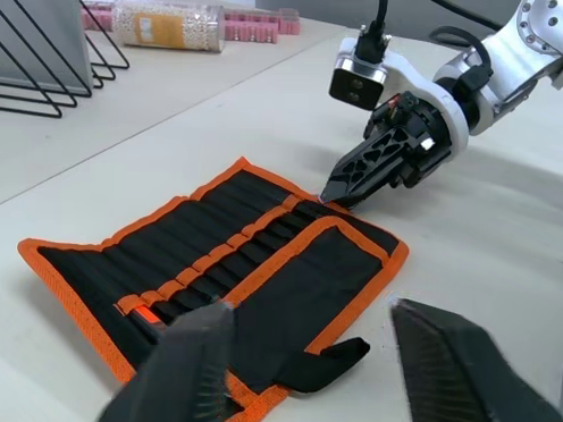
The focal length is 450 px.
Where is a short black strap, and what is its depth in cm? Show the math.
Location: (305, 373)
Edges: (274, 380), (362, 357)
Span in the image = √((362 - 274)² + (380 - 357)²) = 91 px
True span ≈ 4.8 cm
Depth = focal length · true span / span in the image = 450 · 4.8 / 91 = 23.7 cm
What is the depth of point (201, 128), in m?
0.424
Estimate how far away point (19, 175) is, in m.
0.353
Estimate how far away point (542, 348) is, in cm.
25.2
